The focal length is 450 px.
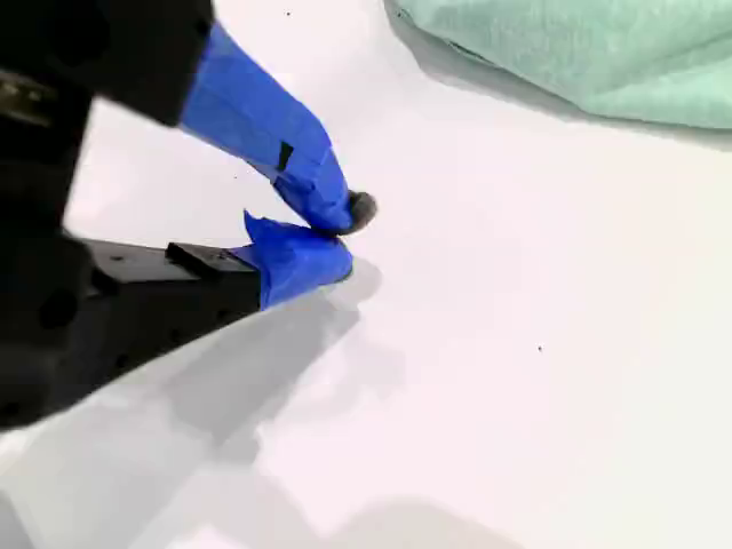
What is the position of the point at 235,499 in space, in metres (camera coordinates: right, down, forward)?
(-0.043, 0.071, 0.144)

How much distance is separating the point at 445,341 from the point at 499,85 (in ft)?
0.41

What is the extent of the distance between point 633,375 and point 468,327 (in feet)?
0.17

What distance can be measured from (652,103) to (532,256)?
0.08m

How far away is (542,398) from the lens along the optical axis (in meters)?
0.14

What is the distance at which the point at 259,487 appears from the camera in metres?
0.14

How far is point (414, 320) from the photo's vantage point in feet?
0.53

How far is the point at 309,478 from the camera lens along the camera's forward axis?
0.14m

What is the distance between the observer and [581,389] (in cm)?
14.1

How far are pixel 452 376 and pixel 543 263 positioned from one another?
53 millimetres

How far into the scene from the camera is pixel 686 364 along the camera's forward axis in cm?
14.0

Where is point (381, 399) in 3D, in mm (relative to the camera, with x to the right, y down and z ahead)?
(4, 40, 151)

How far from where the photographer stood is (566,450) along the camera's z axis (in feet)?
0.44

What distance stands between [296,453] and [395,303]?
2.42 inches

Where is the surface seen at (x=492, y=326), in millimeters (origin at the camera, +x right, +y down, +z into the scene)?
(42, 16, 156)

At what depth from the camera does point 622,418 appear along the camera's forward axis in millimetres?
136

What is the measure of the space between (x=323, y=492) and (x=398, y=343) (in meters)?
0.05

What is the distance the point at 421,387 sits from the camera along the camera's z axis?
0.493 feet
